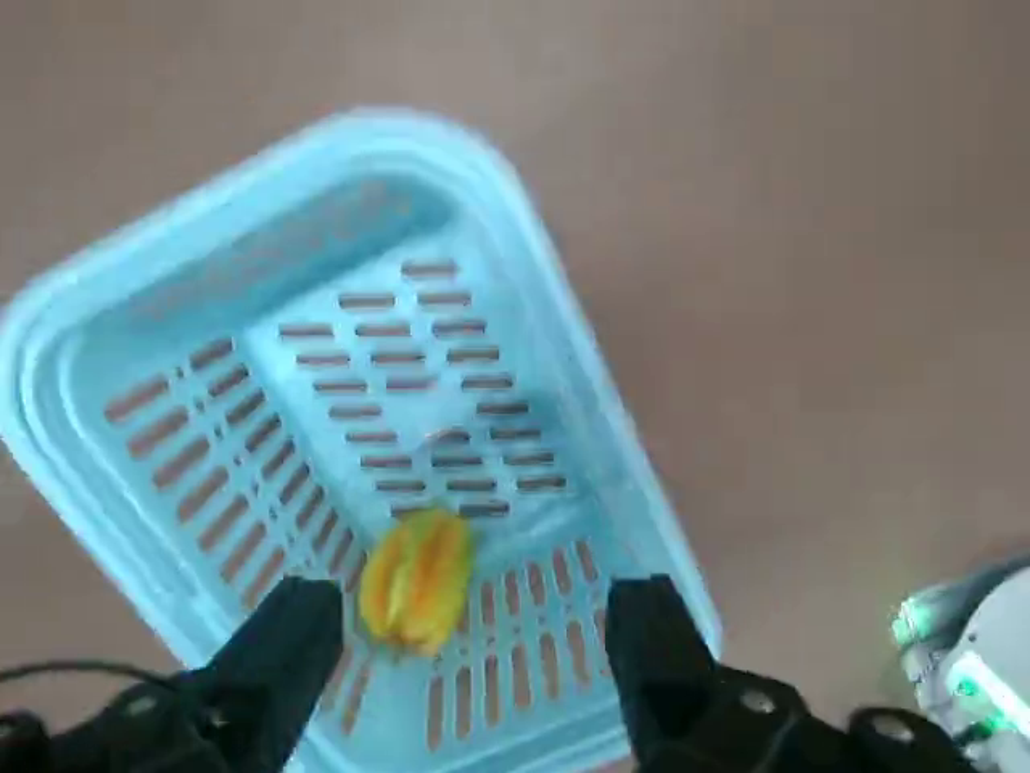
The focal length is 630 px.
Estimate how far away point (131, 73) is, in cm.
36.8
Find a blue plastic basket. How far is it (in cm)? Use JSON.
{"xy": [387, 129], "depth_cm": 21.9}
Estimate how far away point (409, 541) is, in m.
0.418
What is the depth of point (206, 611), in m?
0.296
